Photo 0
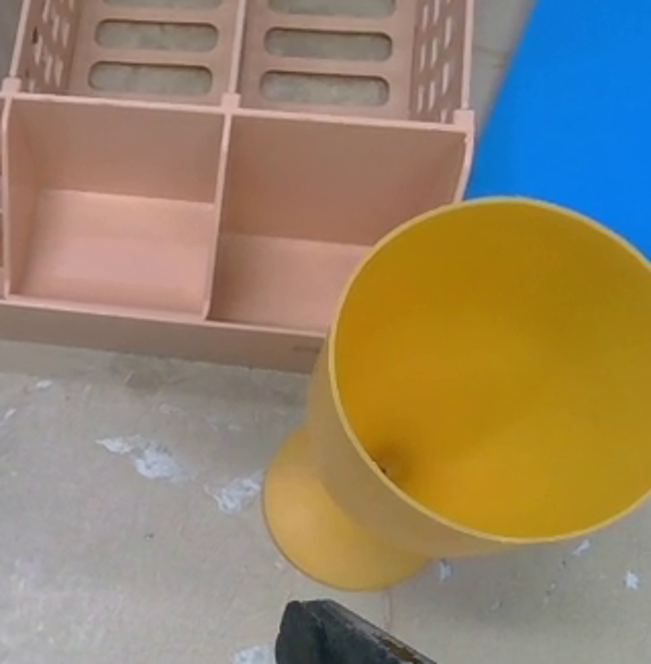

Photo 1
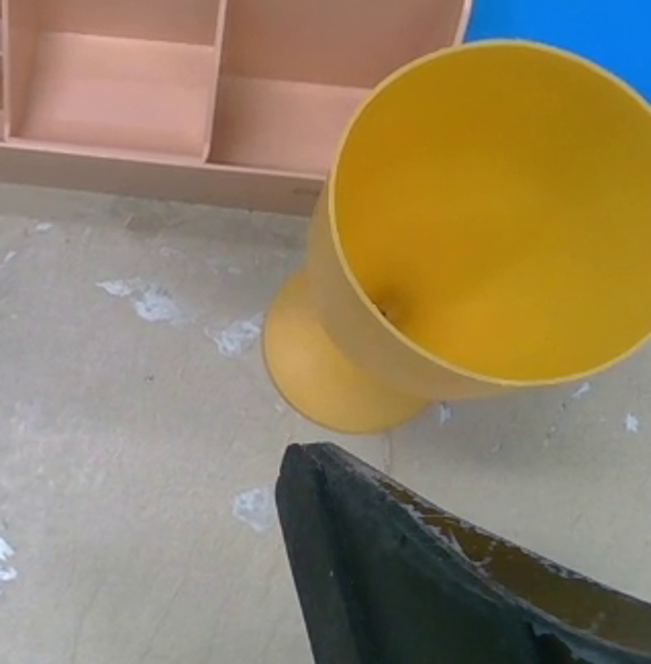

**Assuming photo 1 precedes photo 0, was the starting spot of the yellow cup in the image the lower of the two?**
No

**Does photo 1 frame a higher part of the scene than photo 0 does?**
No

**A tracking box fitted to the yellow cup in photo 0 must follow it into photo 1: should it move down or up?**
Up

